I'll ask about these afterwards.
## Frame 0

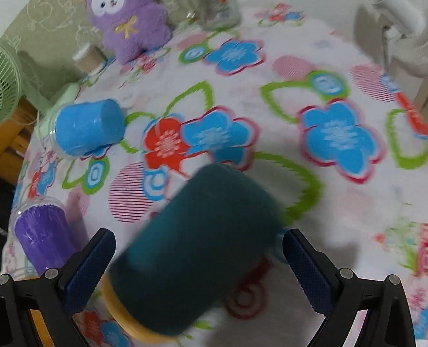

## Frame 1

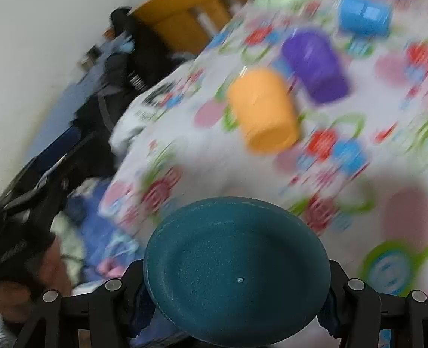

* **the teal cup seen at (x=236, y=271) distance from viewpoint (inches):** 2.9
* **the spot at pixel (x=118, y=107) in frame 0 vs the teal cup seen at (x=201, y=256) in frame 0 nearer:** teal cup seen at (x=201, y=256) in frame 0
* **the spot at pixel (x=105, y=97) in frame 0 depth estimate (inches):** 11.5
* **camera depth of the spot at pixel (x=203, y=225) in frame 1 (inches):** 3.1
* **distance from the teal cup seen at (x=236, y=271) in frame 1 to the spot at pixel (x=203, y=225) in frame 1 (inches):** 0.8
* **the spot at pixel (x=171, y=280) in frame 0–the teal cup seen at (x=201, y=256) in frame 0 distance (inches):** 0.8
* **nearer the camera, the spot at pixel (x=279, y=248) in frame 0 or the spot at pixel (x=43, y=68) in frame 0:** spot at pixel (x=279, y=248) in frame 0
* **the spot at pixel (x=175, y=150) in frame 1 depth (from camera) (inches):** 13.2
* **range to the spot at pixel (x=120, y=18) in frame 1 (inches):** 30.4
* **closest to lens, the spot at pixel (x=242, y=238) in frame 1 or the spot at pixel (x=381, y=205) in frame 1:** spot at pixel (x=242, y=238) in frame 1
